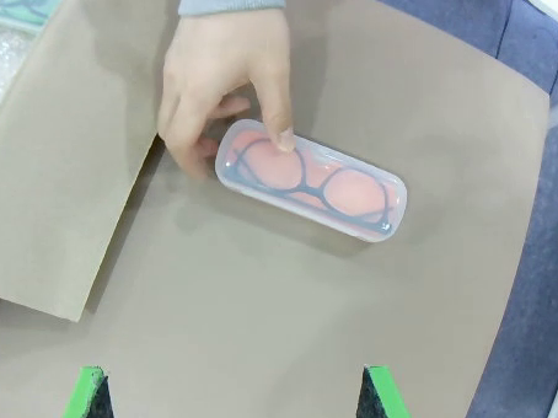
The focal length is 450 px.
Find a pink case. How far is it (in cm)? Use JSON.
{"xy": [312, 191], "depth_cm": 36.0}
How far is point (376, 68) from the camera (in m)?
0.393
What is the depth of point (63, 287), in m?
0.332
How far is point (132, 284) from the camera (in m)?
0.370
